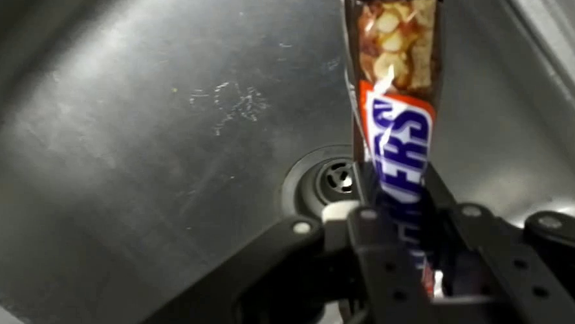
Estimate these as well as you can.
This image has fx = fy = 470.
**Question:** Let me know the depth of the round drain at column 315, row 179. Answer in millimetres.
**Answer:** It's about 434 mm away.

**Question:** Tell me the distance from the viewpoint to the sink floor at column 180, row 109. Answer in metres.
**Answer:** 0.390 m.

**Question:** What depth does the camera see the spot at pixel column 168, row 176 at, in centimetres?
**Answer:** That's 41.8 cm.

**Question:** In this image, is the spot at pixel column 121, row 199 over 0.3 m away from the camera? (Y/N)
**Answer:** Y.

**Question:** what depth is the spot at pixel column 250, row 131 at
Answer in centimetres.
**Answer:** 39.4 cm from the camera.

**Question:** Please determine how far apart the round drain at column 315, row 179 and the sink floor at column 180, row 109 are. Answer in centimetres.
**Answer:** I get 13.6 cm.

